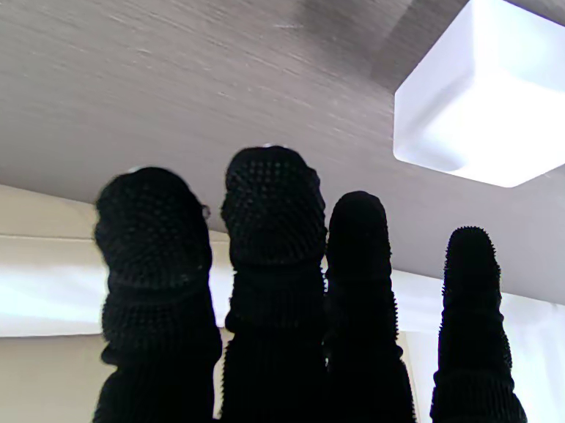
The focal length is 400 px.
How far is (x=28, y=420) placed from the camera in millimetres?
309

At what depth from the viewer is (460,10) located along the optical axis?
0.114 meters

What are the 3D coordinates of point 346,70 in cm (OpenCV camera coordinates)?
(2.5, -5.4, 15.0)

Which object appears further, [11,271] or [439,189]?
[11,271]

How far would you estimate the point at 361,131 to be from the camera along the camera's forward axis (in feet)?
0.611

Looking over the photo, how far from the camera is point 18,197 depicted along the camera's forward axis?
355 mm

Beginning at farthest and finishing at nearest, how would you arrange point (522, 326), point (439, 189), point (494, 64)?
point (522, 326) > point (439, 189) > point (494, 64)

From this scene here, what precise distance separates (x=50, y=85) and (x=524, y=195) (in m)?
0.256

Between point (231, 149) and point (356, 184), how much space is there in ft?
0.253

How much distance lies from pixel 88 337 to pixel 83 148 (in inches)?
6.86

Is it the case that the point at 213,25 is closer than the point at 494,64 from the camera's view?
No

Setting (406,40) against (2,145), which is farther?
(2,145)

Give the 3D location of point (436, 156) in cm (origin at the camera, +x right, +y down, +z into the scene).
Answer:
(5.7, -2.0, 14.2)

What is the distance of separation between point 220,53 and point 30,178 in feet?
0.768

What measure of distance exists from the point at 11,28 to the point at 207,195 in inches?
6.02

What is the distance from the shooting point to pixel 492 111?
113 millimetres

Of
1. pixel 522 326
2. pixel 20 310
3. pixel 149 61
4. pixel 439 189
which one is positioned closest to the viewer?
pixel 149 61

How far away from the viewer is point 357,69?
0.485 ft

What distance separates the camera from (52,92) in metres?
0.196

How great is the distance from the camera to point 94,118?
0.213 metres

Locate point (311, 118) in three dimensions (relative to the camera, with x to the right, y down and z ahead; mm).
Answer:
(14, -43, 184)

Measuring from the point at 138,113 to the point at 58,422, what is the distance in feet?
0.809

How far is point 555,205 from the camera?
234mm
